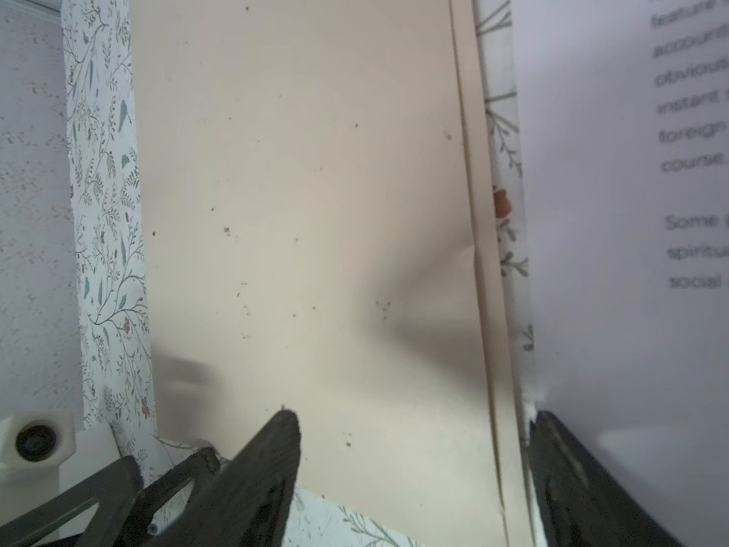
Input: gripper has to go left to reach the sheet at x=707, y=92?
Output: no
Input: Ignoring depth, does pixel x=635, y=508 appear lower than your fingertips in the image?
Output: yes
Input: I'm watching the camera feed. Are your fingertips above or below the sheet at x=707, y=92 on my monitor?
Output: below
